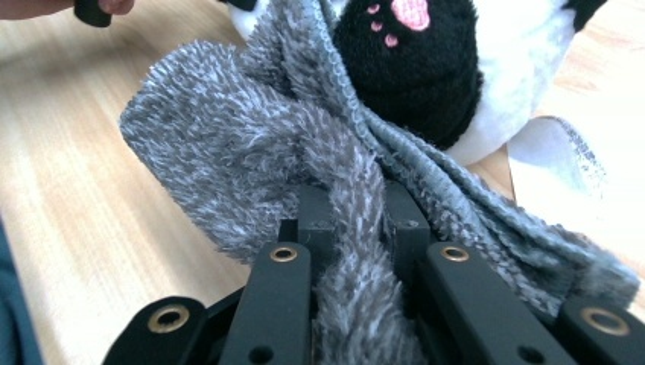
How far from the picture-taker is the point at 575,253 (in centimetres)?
8.0

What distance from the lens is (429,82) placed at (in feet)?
0.39

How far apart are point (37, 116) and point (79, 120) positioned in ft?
0.12

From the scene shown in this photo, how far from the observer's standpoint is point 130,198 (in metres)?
0.20

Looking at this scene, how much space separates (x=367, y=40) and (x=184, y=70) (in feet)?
0.23

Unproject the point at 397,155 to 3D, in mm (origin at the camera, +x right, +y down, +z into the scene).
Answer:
(23, -8, 98)

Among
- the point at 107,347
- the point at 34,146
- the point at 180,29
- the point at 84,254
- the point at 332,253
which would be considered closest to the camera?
the point at 332,253

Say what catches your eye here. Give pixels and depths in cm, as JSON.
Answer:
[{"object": "grey cloth", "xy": [251, 145], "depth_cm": 10.4}]

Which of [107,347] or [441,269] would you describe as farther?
[107,347]

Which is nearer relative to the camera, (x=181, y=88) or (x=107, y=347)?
(x=181, y=88)

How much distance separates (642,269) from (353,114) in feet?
0.56

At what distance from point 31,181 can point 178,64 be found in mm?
163

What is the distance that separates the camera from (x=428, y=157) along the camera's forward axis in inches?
4.01

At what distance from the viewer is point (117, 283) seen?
6.77 inches

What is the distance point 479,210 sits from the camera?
9.3 centimetres

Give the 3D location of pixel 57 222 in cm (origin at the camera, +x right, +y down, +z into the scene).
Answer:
(-15.6, 2.4, 19.4)

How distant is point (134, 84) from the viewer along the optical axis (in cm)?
25.6

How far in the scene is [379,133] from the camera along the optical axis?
10.0 centimetres
